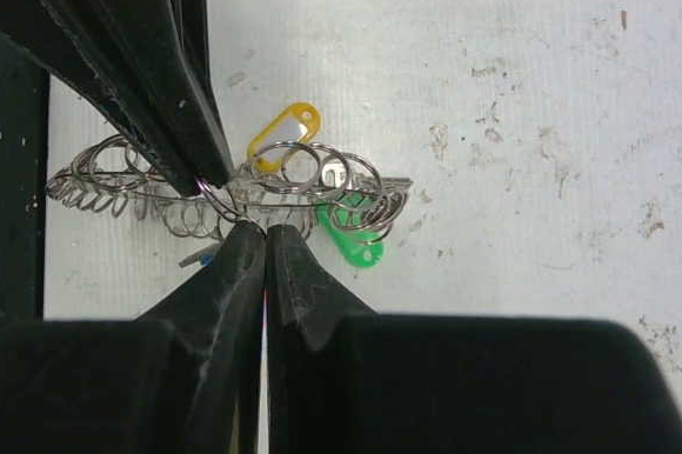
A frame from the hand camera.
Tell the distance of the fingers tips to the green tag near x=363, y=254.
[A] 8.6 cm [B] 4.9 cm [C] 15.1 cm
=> C
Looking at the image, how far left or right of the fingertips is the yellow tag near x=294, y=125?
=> 1.4 cm to the right
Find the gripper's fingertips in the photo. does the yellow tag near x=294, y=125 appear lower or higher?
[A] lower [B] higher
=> B
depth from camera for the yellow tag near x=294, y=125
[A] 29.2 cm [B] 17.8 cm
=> A
